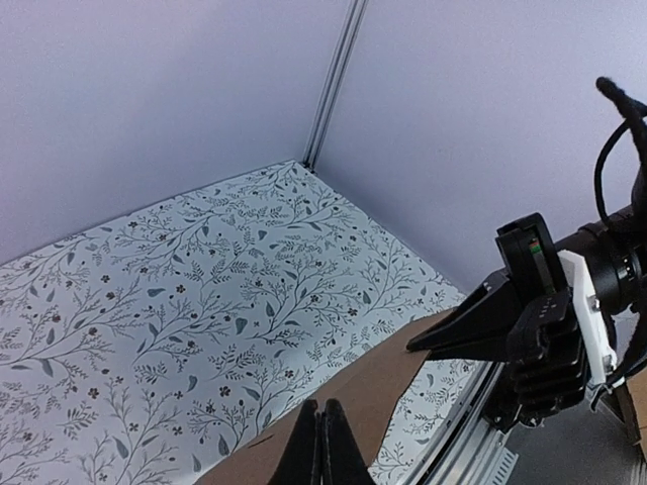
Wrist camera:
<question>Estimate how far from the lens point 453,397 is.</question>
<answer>It's 0.542 meters away.</answer>
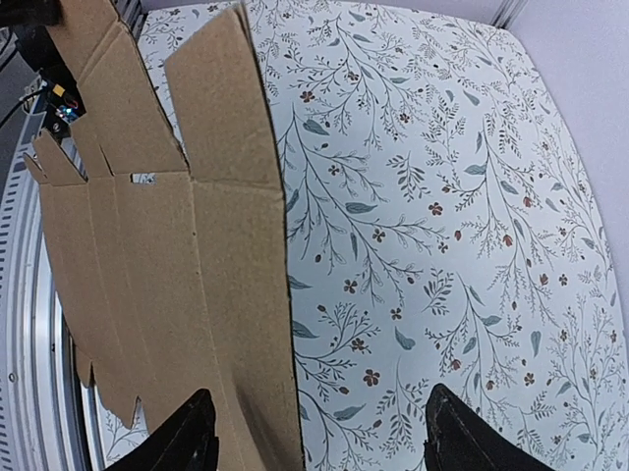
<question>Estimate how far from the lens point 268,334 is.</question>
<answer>It's 0.079 meters away.</answer>
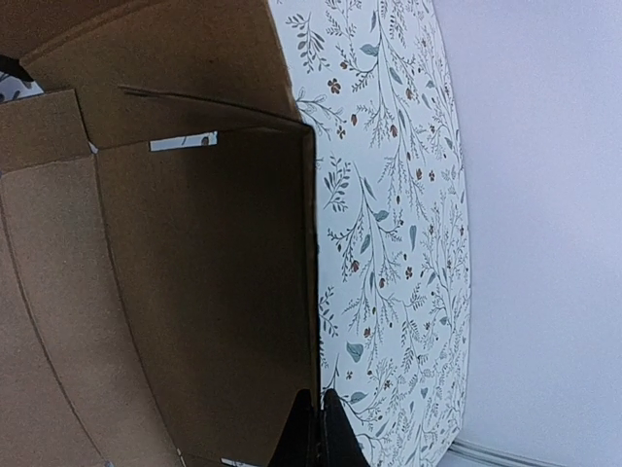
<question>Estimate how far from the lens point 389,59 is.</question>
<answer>It's 0.364 meters away.</answer>
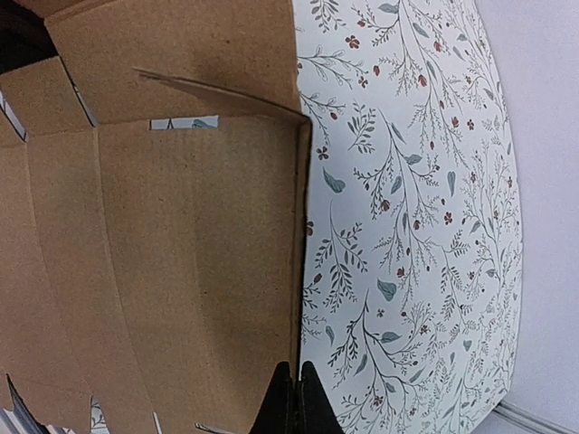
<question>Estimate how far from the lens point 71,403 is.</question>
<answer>It's 0.174 meters away.</answer>
